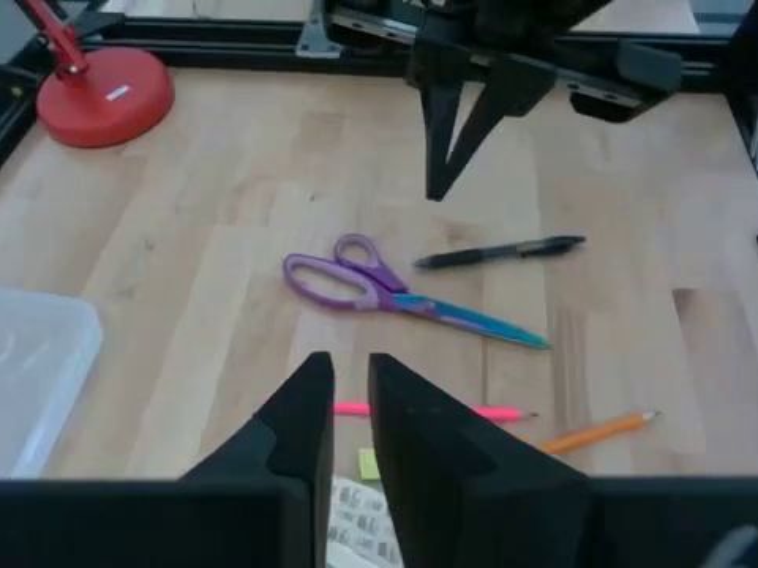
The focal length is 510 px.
Query: tool tip to the pink pencil, distance please
Measure in inches. No need to be exact. Format: JSON
Result: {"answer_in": 10}
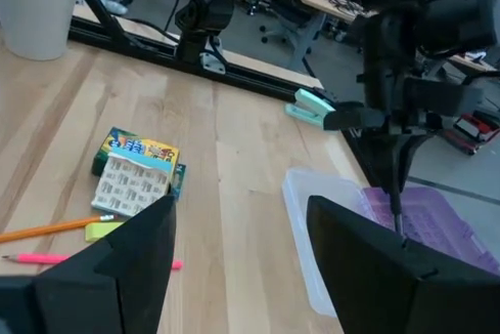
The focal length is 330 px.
Query: tool tip to the pink pencil @ [25, 257], distance please
Measure in inches. No need to be exact. Format: JSON
Result: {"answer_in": 11}
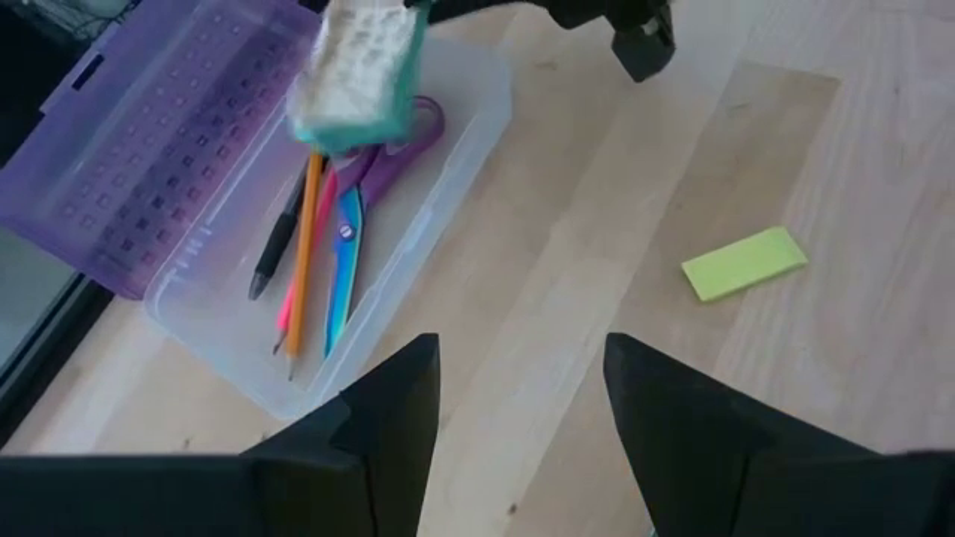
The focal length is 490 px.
Query: tool tip to the purple-handled scissors, distance please
Measure in inches. No need to be exact. Format: JSON
Result: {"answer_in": 8}
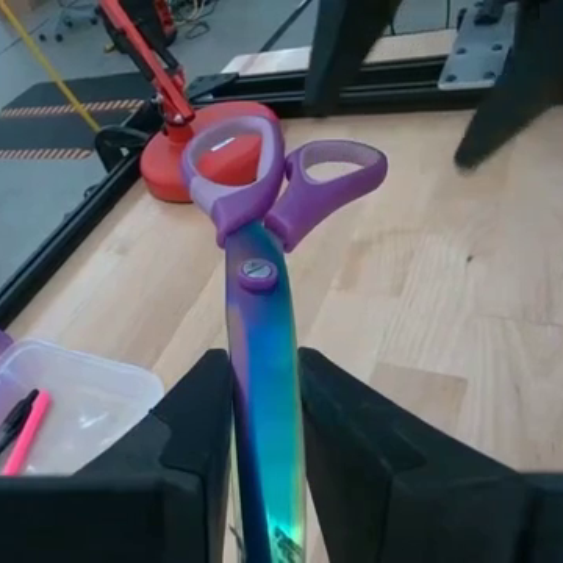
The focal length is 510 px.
Query: tool tip to the black pen @ [7, 430], distance please
Measure in inches. No need to be exact. Format: JSON
Result: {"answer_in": 11}
